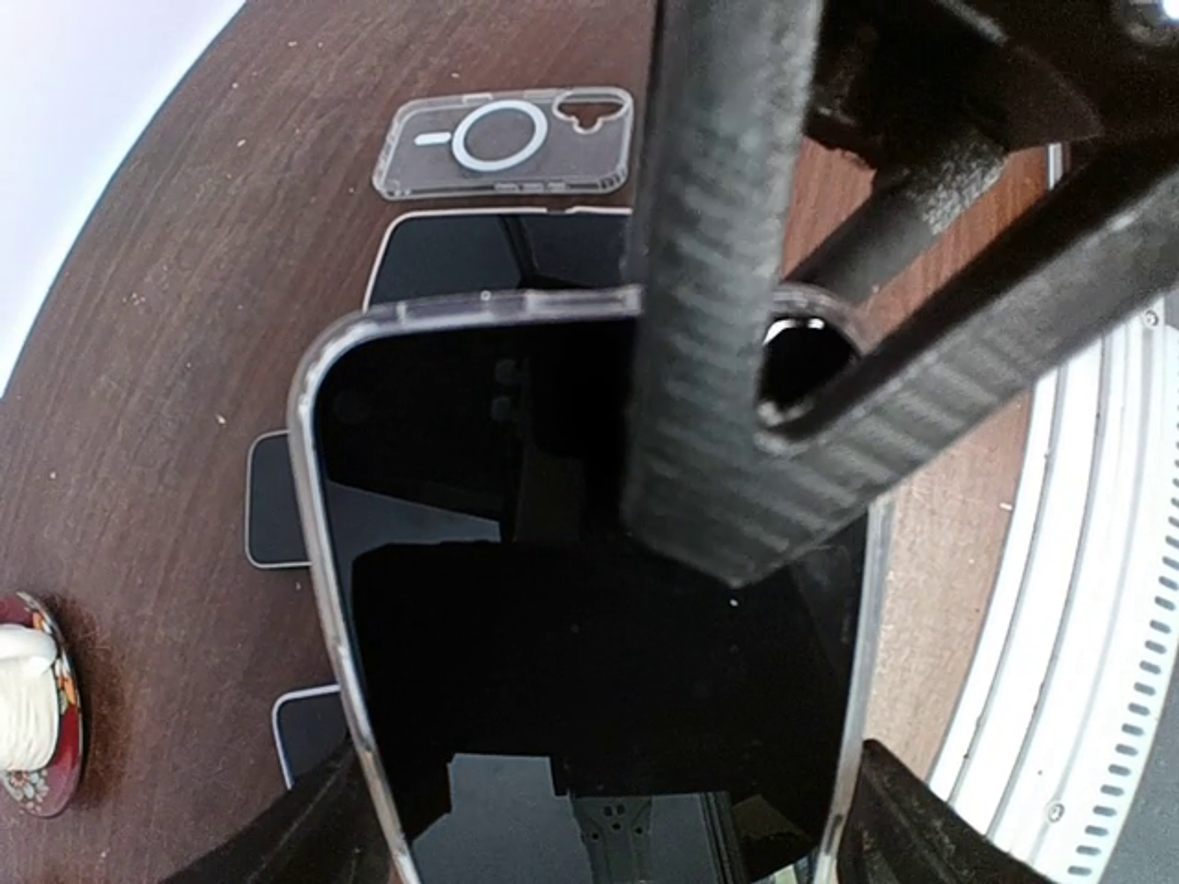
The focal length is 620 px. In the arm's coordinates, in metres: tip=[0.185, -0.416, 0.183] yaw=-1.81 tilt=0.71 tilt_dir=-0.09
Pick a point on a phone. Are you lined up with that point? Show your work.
Phone: pixel (571, 708)
Spot straight below the gripper: (613, 782)
Offset right in the image ≈ -0.004 m
Offset up in the image ≈ 0.015 m
Image right, in the arm's axes = (cos(yaw), sin(yaw)) = (cos(-1.81), sin(-1.81)) = (-0.237, -0.972)
Image up, in the arm's axes = (-sin(yaw), cos(yaw)) = (0.972, -0.237)
Move = offset right × image right + offset up × image up = -0.004 × (-0.237, -0.972) + 0.015 × (0.972, -0.237) = (0.016, 0.000) m
New position = tip + move = (0.185, -0.416) + (0.016, 0.000) = (0.201, -0.416) m
Distance to move = √(0.016² + 0.000²) = 0.016 m
Lined up (within 0.02 m)? 0.016 < 0.02, so yes
